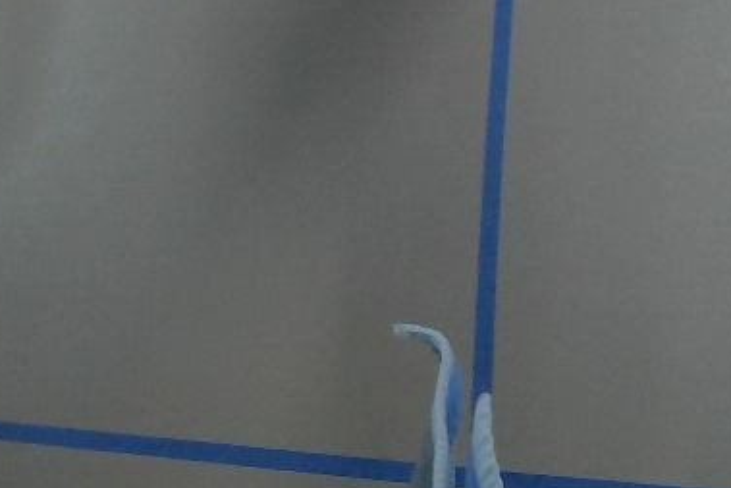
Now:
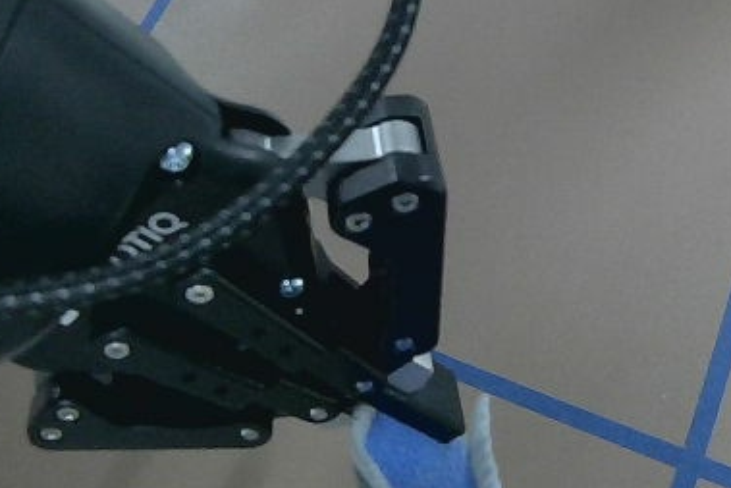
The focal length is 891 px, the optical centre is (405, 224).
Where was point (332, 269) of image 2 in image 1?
moved
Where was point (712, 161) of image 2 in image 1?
[432, 172]
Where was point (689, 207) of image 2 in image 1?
[421, 226]
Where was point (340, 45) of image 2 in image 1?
[62, 162]
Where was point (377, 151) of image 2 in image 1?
moved
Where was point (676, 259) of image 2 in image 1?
[420, 282]
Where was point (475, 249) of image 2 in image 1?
[236, 331]
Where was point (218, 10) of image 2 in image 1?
out of view
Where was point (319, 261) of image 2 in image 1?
moved
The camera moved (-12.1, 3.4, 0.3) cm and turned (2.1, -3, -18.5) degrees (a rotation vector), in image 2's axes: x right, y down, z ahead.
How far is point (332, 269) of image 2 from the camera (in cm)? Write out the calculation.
In image 1: it moved, so can't triangulate
Depth: about 18.1 cm
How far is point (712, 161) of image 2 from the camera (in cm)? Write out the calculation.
In image 1: (432, 172)
Lens distortion: small
With the camera's turn undone = (432, 172) rotated by (-2.1, 3, 18.5) degrees = (488, 223)
Shift in x = 488 - 712 = -224 px
Pixels from centre = 488 - 405 = 83 px
Depth = (focal length * move right - pixels from centre * move ahead) / shift = (891 * (-12.1) - 83 * 0.3) / (-224) = (-10781.1 - 24.9) / (-224) = -10806 / (-224) = 48.2 cm
